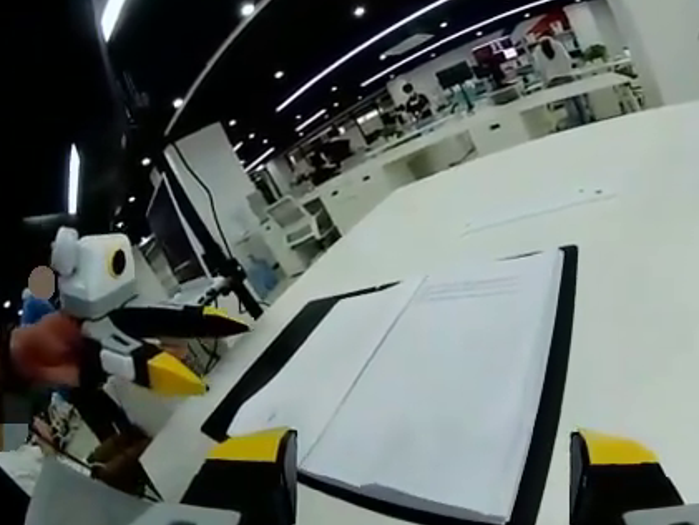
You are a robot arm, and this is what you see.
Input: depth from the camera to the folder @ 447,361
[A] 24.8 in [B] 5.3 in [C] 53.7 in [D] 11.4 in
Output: D
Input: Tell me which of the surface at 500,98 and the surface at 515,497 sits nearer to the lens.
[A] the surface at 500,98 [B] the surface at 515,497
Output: B
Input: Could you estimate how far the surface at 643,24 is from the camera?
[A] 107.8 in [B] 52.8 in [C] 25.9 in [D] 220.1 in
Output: B
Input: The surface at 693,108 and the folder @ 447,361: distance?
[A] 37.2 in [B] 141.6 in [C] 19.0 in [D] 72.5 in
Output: A
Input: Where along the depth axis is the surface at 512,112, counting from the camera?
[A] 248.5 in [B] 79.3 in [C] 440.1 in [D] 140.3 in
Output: B
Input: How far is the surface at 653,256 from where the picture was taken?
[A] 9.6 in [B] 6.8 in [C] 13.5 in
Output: A
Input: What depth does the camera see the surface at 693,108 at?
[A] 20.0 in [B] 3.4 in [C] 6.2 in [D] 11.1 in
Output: A
